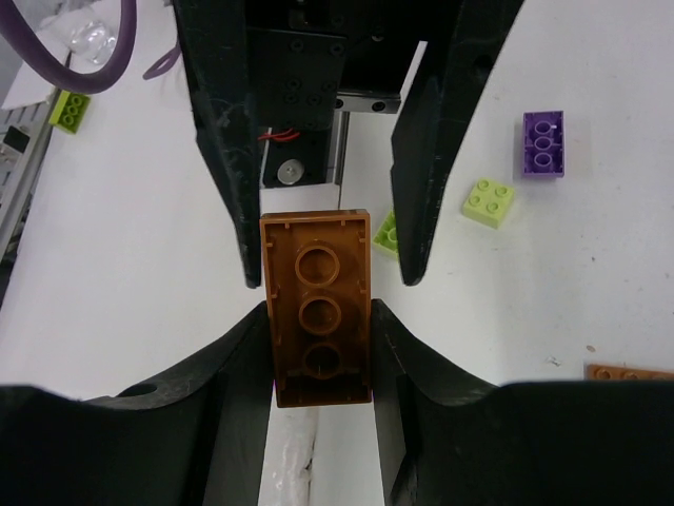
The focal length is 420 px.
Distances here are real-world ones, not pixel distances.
The vector from point (100, 18) to point (237, 448) has a length of 82cm.
The estimated distance from point (381, 391) to point (502, 299) is 26cm.
Of point (381, 391) and point (100, 18), the more remote from the camera is point (100, 18).
In this image, the depth of point (237, 448) is roughly 9cm.
When point (502, 299) and point (286, 288) are compared by distance to the camera, the closer is point (286, 288).
